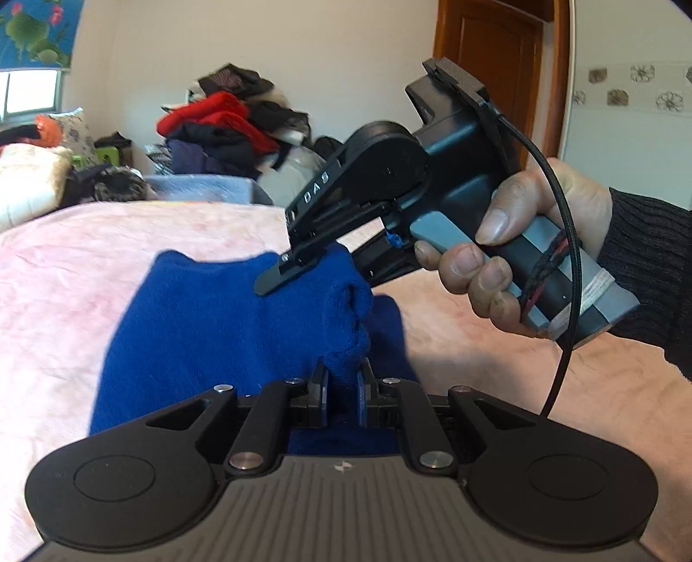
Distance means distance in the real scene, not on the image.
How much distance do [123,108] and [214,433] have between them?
9.487 feet

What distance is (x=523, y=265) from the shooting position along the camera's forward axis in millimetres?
144

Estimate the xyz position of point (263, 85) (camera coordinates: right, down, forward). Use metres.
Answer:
(-0.461, -1.169, 1.594)

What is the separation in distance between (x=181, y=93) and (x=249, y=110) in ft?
2.82

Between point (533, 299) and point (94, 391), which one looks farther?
point (94, 391)

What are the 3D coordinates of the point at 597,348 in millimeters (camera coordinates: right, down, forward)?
(325, 81, 311)

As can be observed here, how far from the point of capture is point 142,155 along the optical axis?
6.730ft

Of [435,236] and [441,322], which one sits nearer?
[435,236]

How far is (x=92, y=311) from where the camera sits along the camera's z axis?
0.815ft

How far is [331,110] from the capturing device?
1.93 meters

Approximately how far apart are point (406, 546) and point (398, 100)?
7.536 ft

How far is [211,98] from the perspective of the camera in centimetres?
135.9

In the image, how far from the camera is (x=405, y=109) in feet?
6.35

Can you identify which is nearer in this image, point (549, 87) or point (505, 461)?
point (505, 461)

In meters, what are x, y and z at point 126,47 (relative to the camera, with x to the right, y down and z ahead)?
(-1.757, -1.935, 1.633)

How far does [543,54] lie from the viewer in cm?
162.1

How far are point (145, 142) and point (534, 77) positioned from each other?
3030 mm

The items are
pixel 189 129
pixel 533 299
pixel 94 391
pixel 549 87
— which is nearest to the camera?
pixel 533 299

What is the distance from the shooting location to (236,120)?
1.43 meters

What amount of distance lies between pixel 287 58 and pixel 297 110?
0.40 metres

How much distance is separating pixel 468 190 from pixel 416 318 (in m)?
0.18

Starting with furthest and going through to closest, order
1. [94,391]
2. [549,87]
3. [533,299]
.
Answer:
[549,87] → [94,391] → [533,299]

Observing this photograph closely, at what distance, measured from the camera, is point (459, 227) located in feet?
0.52
